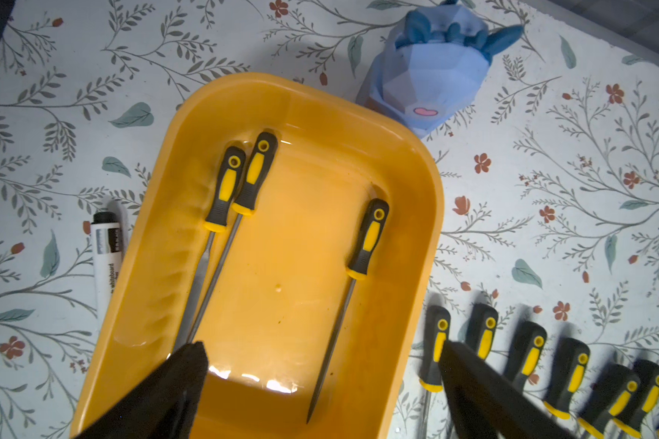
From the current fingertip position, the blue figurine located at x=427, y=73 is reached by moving 53mm right, 88mm up and 78mm forward.
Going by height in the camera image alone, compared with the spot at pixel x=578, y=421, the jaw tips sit higher.
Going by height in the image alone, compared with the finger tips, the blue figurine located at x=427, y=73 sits higher.
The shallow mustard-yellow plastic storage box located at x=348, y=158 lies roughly 146mm from the fingertips.
